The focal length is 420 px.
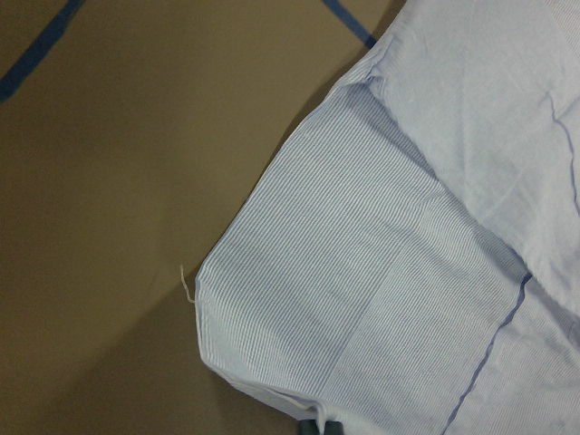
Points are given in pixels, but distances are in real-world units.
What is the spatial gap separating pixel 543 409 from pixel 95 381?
1.330 feet

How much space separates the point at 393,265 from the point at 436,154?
95mm

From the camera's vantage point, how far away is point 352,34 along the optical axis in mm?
329

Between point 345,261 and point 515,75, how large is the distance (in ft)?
0.781

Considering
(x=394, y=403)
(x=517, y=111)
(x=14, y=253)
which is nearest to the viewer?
(x=14, y=253)

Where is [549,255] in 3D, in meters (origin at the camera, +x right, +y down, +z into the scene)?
(0.242, 0.033, 0.392)

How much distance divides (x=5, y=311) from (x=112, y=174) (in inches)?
4.15

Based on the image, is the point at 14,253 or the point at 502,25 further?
the point at 502,25

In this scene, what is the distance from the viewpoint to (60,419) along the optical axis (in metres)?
0.270

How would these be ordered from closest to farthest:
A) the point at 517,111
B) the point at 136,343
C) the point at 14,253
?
1. the point at 14,253
2. the point at 136,343
3. the point at 517,111

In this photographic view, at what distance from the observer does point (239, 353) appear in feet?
0.990

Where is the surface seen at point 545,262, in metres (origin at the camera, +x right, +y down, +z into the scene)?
(0.233, 0.039, 0.385)

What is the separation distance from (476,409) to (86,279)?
34.5 cm

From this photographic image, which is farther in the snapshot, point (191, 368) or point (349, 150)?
point (349, 150)

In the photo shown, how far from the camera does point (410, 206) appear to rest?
13.48 inches

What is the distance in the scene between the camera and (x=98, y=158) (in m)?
0.270

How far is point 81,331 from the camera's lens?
27.3cm

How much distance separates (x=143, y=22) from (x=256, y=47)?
0.251ft

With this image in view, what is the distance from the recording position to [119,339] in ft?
0.921

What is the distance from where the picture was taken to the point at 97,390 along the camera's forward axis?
27.7cm

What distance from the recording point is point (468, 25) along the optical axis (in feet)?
1.174

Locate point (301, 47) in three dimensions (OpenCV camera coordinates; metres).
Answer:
(0.008, -0.129, 0.315)

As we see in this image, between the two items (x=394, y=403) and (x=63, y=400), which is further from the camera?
(x=394, y=403)
